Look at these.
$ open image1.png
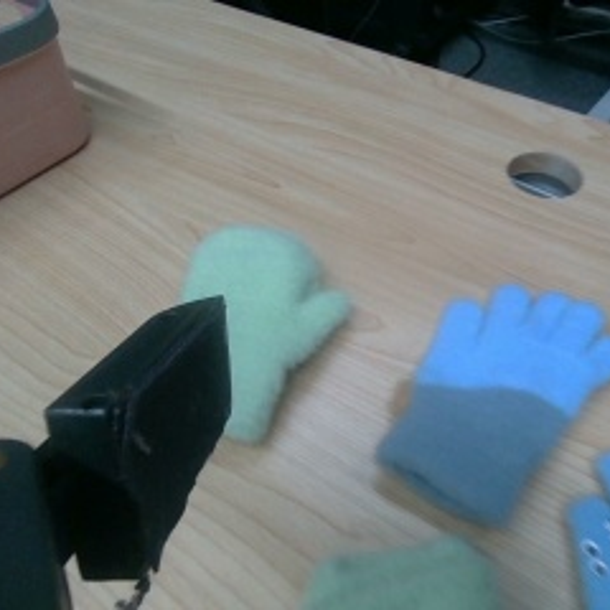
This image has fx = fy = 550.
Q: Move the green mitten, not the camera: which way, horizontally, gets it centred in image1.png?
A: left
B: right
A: A
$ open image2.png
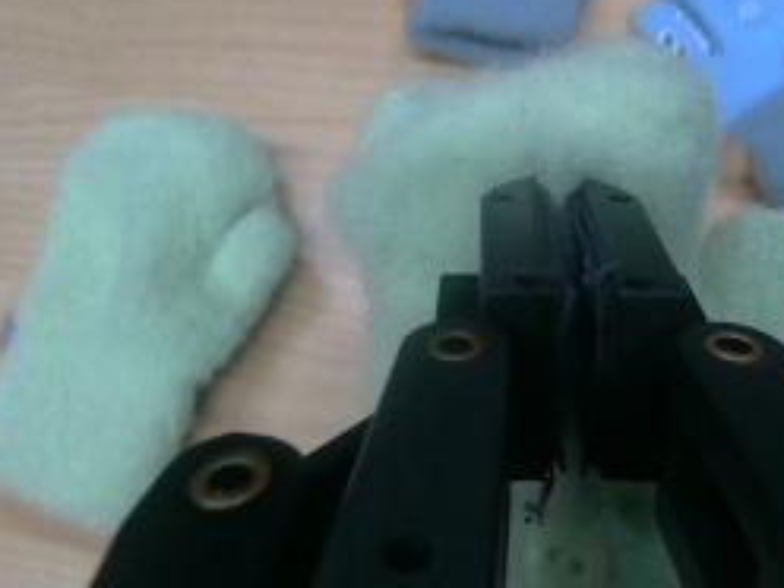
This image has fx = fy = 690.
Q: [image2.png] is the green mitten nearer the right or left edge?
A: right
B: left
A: B
